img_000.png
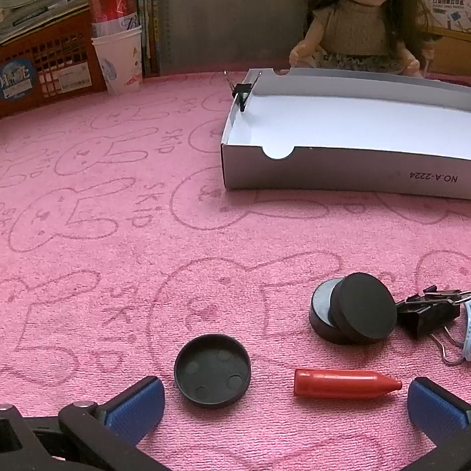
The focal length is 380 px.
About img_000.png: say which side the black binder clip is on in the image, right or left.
right

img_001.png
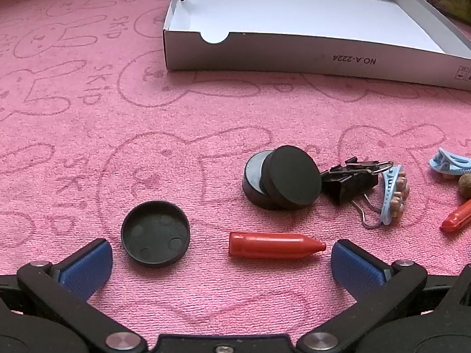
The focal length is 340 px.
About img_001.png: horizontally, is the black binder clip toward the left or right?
right

